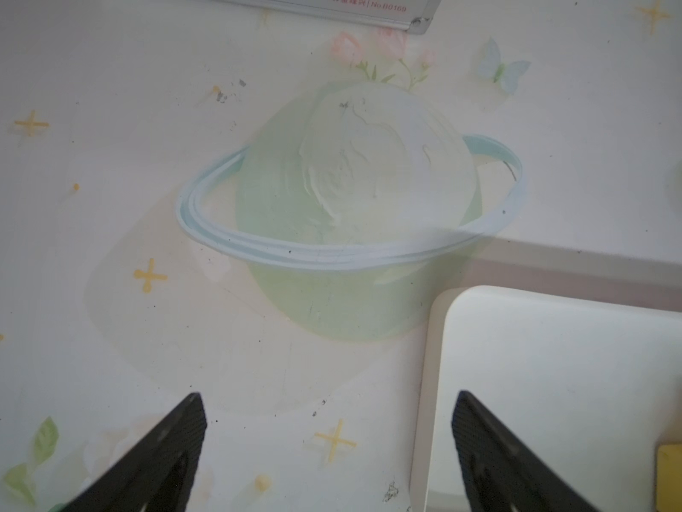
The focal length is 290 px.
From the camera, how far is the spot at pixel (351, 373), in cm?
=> 22.6 cm
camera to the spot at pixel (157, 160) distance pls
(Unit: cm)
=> 21.2 cm
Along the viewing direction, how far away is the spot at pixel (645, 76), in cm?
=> 25.1 cm
